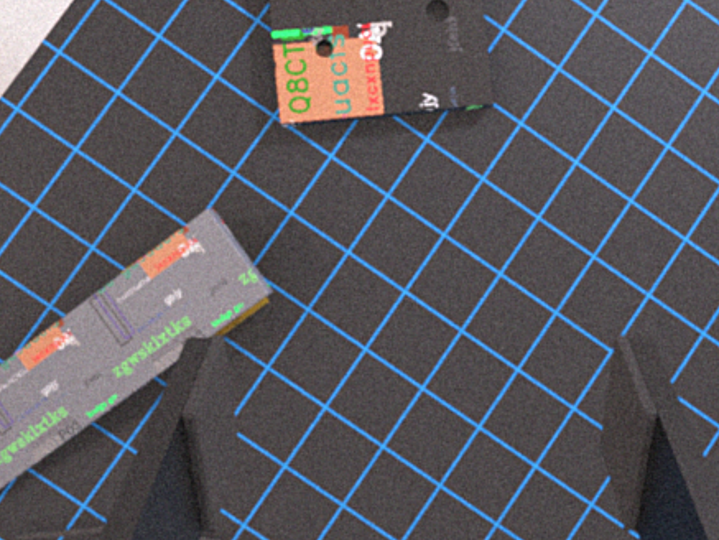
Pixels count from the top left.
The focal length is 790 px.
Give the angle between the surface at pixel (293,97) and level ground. 0 degrees
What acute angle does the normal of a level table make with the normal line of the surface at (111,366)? 12 degrees
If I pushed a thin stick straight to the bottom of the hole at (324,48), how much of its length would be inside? 12 mm
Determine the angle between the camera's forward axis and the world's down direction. 1 degree
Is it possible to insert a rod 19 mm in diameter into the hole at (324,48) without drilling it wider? no
